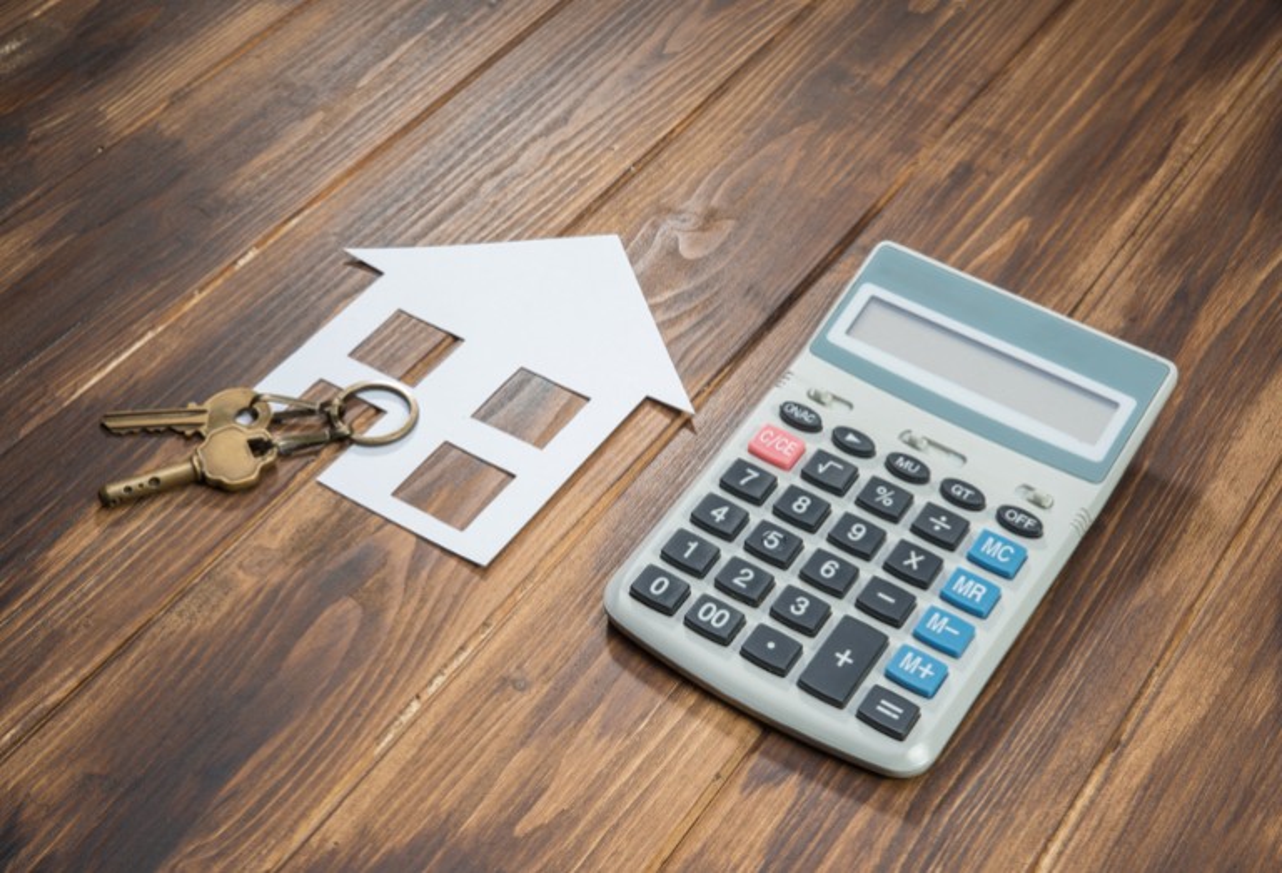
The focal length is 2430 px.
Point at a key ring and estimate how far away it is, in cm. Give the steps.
Location: (368, 439)
Endpoints: (326, 413), (418, 413)
Apparent span = 418 - 326 = 92 px
Real span ≈ 2.9 cm
Depth = focal length × real span / apparent span = 2430 × 2.9 / 92 = 76.6 cm
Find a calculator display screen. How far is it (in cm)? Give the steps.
Location: (989, 373)
Endpoints: (855, 316), (1115, 429)
Apparent span = √((1115 - 855)² + (429 - 316)²) = 283 px
Real span ≈ 8.8 cm
Depth = focal length × real span / apparent span = 2430 × 8.8 / 283 = 75.6 cm
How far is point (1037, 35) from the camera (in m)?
0.905
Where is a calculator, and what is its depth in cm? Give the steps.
Location: (890, 513)
Endpoints: (715, 688), (1075, 322)
Apparent span = √((1075 - 715)² + (688 - 322)²) = 513 px
Real span ≈ 15.3 cm
Depth = focal length × real span / apparent span = 2430 × 15.3 / 513 = 72.5 cm
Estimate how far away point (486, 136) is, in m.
0.858
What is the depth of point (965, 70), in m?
0.890
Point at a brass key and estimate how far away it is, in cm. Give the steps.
Location: (206, 466)
Endpoints: (99, 498), (274, 444)
Apparent span = √((274 - 99)² + (498 - 444)²) = 183 px
Real span ≈ 5.6 cm
Depth = focal length × real span / apparent span = 2430 × 5.6 / 183 = 74.4 cm
